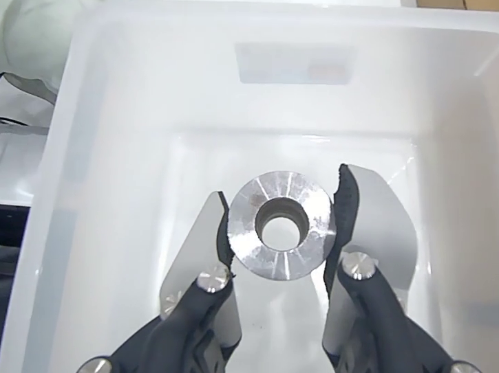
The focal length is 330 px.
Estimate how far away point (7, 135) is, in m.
0.47
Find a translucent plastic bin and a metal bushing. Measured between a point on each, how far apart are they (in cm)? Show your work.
Translucent plastic bin: pixel (177, 103), depth ≈ 19.9 cm
Metal bushing: pixel (281, 194), depth ≈ 11.3 cm
Gap across the image ≈ 8.6 cm
Depth gap = 19.9 - 11.3 = 8.6 cm
Total distance = √(gap across the image² + depth gap²) = √(8.6² + 8.6²) = 12.2 cm
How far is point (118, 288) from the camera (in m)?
0.19
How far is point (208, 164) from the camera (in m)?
0.22
